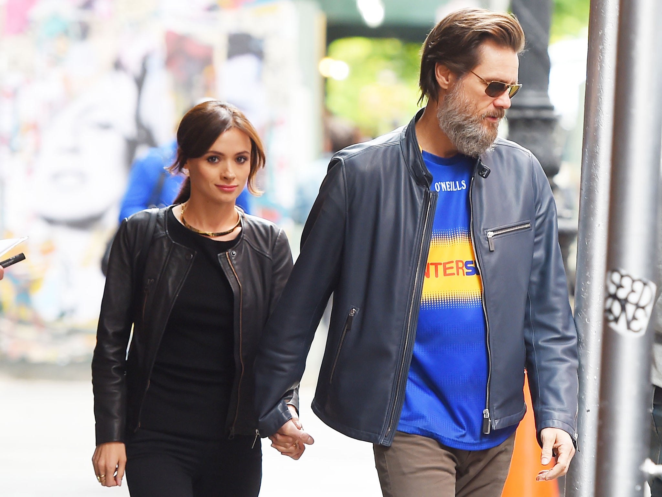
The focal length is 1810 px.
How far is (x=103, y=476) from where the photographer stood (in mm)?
6656

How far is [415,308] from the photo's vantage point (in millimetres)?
5883

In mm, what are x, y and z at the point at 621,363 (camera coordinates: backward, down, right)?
(-5094, 322, 816)

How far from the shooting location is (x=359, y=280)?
608 cm

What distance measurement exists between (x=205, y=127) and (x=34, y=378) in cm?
1315

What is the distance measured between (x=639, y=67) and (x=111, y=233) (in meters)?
16.2

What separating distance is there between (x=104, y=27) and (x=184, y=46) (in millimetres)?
926

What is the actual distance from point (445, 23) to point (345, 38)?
2311cm

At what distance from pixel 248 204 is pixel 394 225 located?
4627 mm

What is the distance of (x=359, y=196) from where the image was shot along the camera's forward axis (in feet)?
20.1

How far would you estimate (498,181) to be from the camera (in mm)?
6242

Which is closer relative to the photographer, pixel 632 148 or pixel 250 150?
pixel 632 148

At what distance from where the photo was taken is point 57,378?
19766mm

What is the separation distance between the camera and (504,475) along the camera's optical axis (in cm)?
629

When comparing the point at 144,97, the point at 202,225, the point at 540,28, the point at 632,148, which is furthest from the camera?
the point at 144,97

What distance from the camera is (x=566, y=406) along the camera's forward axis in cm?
595

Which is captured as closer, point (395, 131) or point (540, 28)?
point (395, 131)

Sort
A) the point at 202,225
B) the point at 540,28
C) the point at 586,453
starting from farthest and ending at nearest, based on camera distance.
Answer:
the point at 540,28 > the point at 202,225 > the point at 586,453

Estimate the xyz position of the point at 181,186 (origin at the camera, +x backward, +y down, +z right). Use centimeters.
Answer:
(-754, -26, -62)

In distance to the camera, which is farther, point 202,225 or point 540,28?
point 540,28

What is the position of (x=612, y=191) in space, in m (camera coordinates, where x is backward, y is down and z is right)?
(-5.00, -0.16, 0.78)

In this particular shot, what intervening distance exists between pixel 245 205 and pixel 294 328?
4.20 metres

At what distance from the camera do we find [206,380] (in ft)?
22.0
